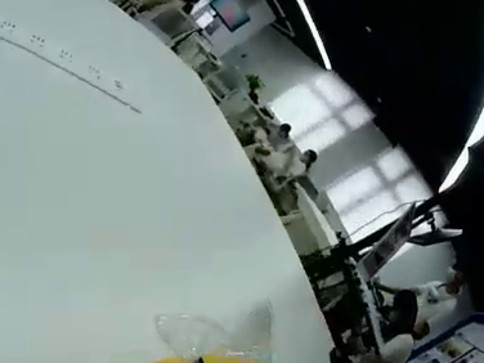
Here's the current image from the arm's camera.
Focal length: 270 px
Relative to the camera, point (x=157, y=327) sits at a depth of 15.0 centimeters.
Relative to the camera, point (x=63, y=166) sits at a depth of 16.1 centimeters.
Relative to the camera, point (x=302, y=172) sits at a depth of 401.5 centimeters.
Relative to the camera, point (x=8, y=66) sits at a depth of 15.4 centimeters.
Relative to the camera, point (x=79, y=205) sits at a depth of 15.5 centimeters.
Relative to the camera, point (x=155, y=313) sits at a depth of 15.6 centimeters.
